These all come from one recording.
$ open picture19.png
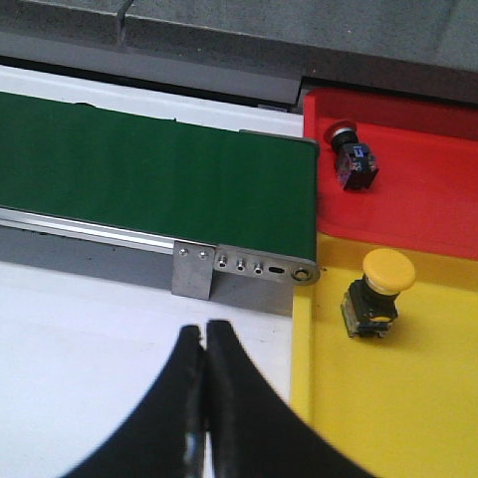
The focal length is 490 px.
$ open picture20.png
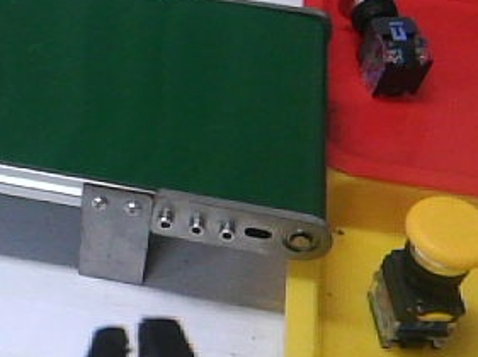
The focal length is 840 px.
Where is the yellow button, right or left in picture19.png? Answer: right
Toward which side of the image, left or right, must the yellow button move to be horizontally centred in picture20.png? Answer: left
